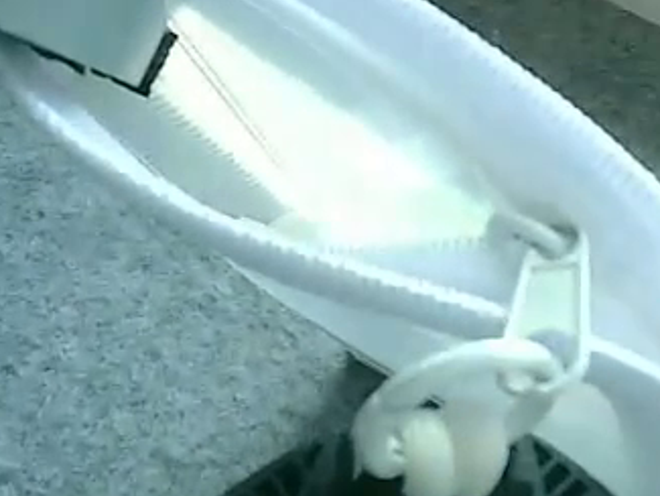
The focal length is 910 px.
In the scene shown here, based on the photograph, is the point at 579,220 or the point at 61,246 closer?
the point at 579,220

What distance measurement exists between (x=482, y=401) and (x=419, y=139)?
0.126ft

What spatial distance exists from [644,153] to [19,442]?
0.283 metres

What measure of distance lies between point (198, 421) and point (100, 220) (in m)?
0.111

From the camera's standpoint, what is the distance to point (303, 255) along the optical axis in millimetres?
112

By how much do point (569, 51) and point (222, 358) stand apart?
0.257 m

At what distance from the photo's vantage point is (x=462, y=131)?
0.120 meters

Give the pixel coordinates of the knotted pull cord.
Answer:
[427,454]

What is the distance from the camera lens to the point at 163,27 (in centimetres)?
14.1

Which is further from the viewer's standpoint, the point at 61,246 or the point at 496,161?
the point at 61,246

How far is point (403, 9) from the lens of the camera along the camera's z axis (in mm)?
115

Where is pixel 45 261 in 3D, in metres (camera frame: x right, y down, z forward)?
(-0.107, 0.005, 0.361)

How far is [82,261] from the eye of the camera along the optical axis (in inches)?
14.19

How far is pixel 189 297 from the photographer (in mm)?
345

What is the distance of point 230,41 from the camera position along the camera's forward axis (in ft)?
0.462

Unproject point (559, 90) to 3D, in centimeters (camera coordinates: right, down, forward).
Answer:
(11.2, -7.7, 44.2)

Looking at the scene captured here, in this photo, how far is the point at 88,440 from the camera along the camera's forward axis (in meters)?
0.300

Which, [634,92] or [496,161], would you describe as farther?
[634,92]
